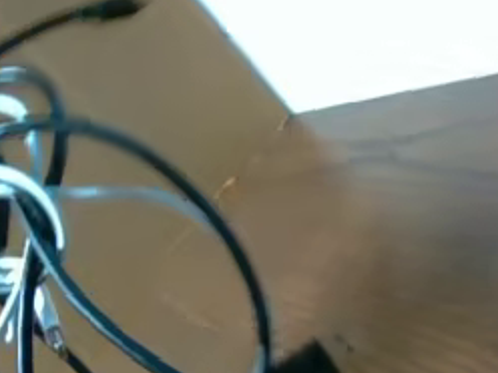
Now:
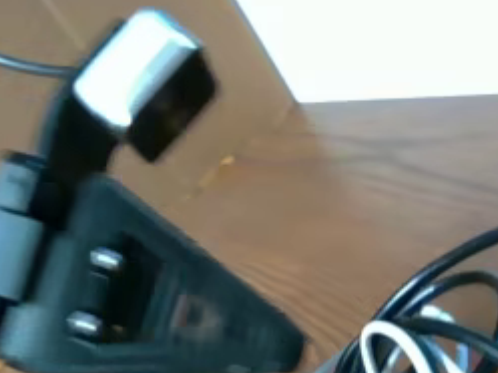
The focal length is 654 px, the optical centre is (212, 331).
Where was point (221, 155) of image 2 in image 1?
[224, 178]
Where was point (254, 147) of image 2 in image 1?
[253, 165]
